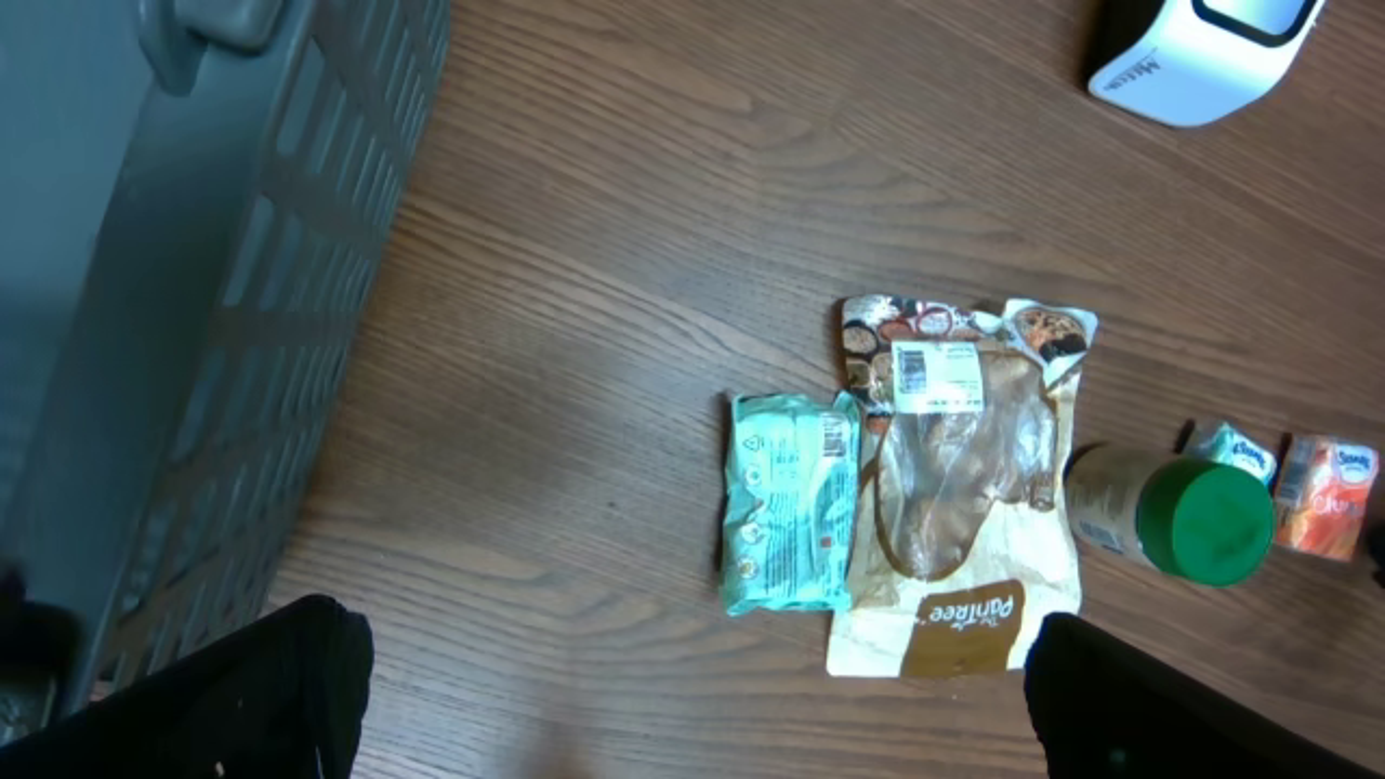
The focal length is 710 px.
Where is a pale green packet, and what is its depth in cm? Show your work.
Position in the image: (795, 433)
Opposite edges: (784, 609), (796, 398)
Span in the image = √((796 - 784)² + (609 - 398)²) = 211 px
Actual span ≈ 11.4 cm
Depth = focal length × actual span / span in the image = 710 × 11.4 / 211 = 38.4 cm
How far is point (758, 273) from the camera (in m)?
0.397
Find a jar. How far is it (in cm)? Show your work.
Position in the image: (1171, 509)
Opposite edges: (1156, 567), (1179, 457)
Span in the image = √((1179 - 1156)² + (567 - 457)²) = 112 px
Actual span ≈ 6.1 cm
Depth = focal length × actual span / span in the image = 710 × 6.1 / 112 = 38.7 cm
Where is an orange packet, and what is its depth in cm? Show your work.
Position in the image: (1329, 466)
Opposite edges: (1306, 551), (1339, 441)
Span in the image = √((1339 - 1306)² + (551 - 441)²) = 115 px
Actual span ≈ 7.8 cm
Depth = focal length × actual span / span in the image = 710 × 7.8 / 115 = 48.2 cm
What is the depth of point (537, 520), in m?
0.381
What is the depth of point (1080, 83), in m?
0.430
